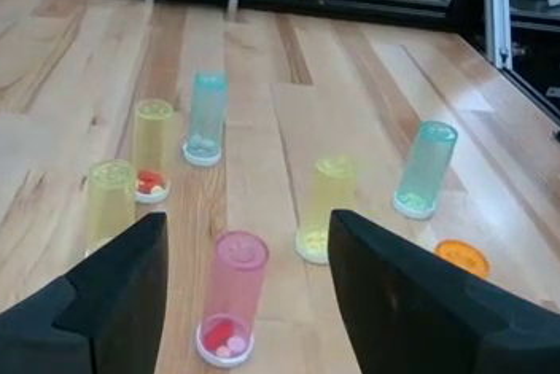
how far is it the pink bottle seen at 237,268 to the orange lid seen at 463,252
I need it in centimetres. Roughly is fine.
10 centimetres

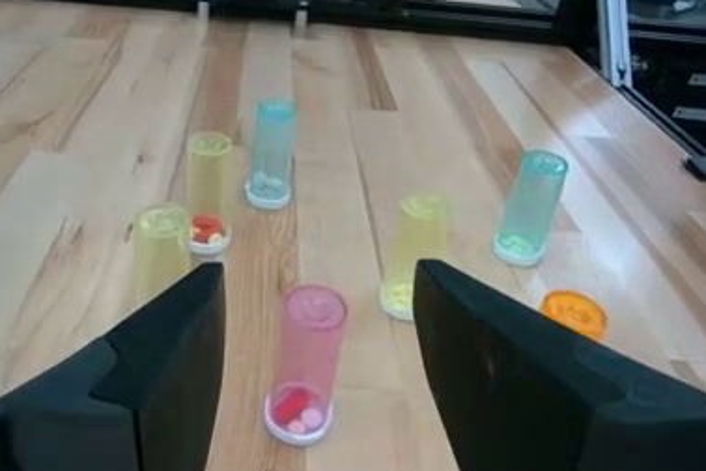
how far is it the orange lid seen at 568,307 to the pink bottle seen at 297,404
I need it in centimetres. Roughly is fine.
11 centimetres

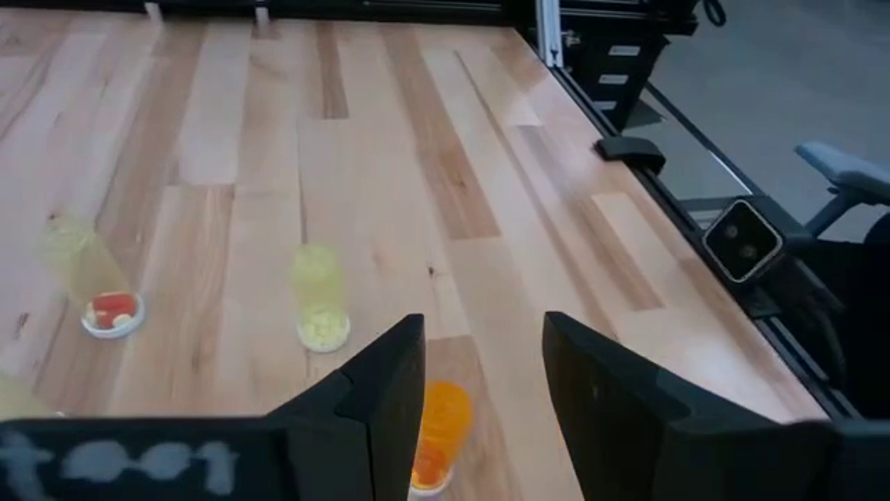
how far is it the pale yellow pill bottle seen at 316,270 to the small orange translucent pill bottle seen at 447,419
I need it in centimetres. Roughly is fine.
9 centimetres

